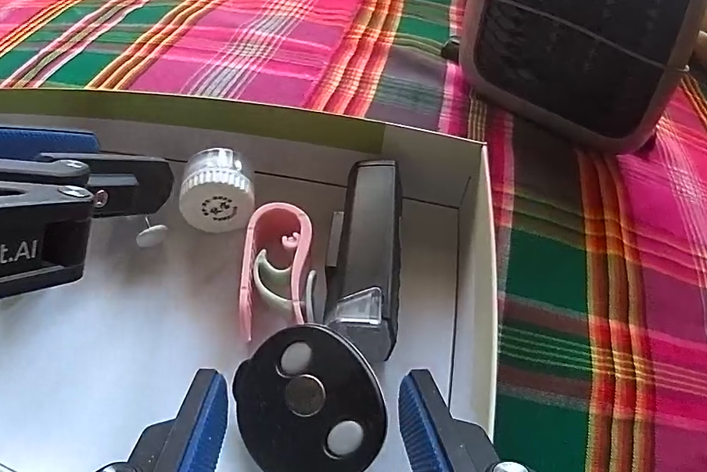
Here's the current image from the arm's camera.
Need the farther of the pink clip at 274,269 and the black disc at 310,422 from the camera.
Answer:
The pink clip.
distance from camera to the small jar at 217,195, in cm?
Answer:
16 centimeters.
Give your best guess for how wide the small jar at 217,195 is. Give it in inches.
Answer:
1 inch.
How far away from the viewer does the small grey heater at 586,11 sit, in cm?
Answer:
17 centimeters.
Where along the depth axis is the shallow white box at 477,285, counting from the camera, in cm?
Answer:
14 centimeters.
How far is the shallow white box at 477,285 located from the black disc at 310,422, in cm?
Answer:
7 centimeters.
